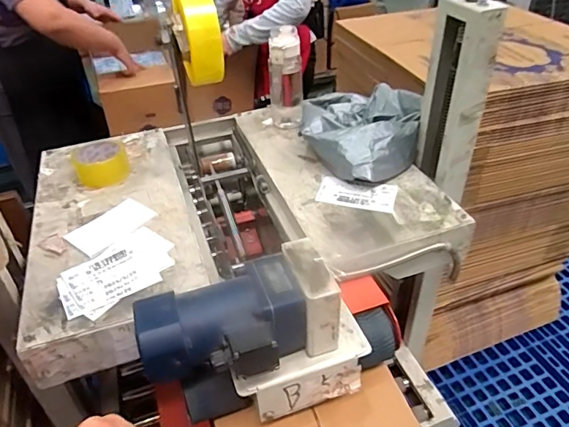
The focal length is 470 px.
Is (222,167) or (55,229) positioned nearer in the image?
(55,229)

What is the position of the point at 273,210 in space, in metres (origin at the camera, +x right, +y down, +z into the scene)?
(-0.021, -0.005, 0.866)

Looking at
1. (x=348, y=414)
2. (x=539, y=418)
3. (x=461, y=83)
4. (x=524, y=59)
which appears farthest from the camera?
(x=539, y=418)

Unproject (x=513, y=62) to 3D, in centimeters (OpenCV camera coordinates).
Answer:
(52.7, -34.7, 106.9)

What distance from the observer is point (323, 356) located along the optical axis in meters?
0.589

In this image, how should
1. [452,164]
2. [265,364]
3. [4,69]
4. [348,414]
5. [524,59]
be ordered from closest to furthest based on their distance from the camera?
[265,364] < [348,414] < [452,164] < [524,59] < [4,69]

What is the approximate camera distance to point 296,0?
4.681 feet

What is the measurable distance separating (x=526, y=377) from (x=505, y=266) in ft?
1.183

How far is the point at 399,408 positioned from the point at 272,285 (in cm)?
26.5

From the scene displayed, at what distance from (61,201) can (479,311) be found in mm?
1161

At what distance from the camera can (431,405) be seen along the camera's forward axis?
3.164 feet

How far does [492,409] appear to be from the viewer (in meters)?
1.326

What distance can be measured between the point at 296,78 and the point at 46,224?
609mm

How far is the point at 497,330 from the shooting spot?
1427mm

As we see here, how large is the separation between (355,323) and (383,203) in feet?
0.752

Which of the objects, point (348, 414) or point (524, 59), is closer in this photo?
point (348, 414)

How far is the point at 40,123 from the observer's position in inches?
62.07

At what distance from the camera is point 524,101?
1.001m

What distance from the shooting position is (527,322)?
147.4cm

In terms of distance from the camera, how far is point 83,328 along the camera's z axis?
0.606 metres

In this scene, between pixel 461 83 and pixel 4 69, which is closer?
pixel 461 83

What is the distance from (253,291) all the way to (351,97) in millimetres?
545

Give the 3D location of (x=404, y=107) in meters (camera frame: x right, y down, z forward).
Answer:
(0.230, -0.205, 0.896)
